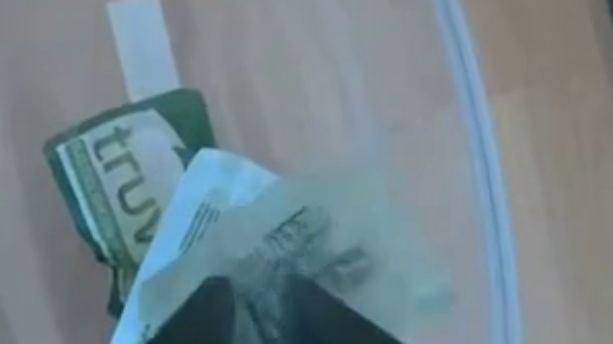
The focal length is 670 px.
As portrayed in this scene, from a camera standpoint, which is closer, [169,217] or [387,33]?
[169,217]

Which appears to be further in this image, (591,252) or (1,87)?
(591,252)

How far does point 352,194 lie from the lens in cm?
14.9

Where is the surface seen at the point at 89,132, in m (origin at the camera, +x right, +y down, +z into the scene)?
(-0.044, -0.008, 0.132)

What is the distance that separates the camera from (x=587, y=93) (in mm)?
170

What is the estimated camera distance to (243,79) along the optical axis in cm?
14.6

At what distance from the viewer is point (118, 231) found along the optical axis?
0.131 m

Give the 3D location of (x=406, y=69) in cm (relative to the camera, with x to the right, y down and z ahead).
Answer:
(2.1, -2.3, 15.7)

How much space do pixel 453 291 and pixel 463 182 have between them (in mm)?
25

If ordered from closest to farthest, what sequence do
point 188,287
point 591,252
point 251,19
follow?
point 188,287
point 251,19
point 591,252

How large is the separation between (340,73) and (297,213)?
0.034m

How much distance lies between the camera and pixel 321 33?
152mm

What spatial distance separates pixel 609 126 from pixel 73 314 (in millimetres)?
132

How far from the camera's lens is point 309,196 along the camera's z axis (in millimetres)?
145

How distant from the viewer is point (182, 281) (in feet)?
0.417

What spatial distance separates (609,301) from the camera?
0.554 ft

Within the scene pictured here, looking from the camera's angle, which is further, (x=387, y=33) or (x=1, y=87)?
(x=387, y=33)

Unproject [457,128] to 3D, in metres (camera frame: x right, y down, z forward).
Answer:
(0.033, -0.009, 0.160)

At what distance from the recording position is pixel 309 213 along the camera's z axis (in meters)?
0.143

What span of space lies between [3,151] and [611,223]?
0.463 ft

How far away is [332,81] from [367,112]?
0.034 feet

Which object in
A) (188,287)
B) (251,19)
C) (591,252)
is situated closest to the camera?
(188,287)
